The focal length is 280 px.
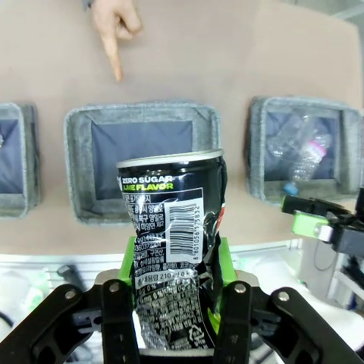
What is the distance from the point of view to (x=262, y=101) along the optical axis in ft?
1.717

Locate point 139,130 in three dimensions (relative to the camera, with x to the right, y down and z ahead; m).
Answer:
(-0.085, -0.106, 0.547)

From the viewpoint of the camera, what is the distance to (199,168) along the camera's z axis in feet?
0.363

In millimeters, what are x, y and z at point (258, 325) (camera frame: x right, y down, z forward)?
(32, 59, 100)

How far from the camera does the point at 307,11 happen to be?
0.552 m

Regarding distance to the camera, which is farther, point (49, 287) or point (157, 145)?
point (49, 287)

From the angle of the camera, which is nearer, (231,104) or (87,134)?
(87,134)

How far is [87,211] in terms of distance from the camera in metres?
0.537

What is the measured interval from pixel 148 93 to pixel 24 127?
0.253 metres

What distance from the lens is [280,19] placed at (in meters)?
0.547

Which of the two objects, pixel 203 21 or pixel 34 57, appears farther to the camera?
pixel 203 21

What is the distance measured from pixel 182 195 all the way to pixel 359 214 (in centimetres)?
30.1

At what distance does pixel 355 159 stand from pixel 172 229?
642 mm

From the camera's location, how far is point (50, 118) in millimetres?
514

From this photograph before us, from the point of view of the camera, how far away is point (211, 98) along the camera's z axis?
0.562m

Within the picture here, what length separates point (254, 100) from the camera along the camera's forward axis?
0.578 metres

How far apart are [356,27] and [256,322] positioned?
2.767 feet
